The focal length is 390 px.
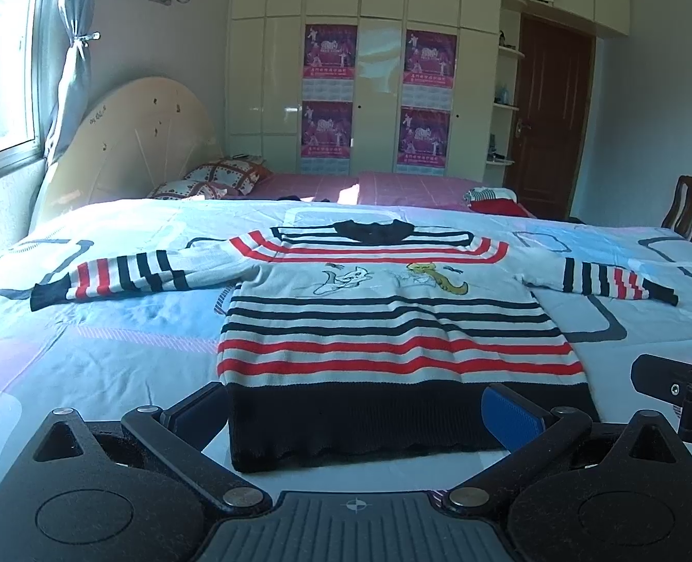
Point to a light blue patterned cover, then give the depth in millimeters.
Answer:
[98, 349], 394 millimeters

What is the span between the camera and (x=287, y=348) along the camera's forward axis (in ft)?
1.38

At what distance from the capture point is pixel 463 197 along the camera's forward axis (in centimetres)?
192.1

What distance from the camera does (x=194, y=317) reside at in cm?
47.7

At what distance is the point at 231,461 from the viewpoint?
287 mm

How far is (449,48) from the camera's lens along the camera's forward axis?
246.6 centimetres

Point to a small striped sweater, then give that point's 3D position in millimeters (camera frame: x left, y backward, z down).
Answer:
(387, 328), at (-50, -464, 57)

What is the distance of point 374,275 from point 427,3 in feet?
8.96

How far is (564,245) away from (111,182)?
159.9 centimetres

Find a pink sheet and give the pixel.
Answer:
(408, 187)

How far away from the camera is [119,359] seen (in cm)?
38.3

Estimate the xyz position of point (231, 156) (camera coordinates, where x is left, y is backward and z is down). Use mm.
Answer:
(882, -2799, -963)

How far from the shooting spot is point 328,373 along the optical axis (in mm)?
388

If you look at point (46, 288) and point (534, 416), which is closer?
point (534, 416)

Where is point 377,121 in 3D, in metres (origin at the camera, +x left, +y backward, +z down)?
(-0.235, -2.769, -1.213)

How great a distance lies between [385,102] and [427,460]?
283.8 centimetres

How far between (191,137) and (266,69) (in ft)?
3.06

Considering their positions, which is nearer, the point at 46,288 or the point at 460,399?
the point at 460,399

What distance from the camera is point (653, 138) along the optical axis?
2201 mm

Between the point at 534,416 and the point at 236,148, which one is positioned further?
the point at 236,148

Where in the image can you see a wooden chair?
(687, 205)
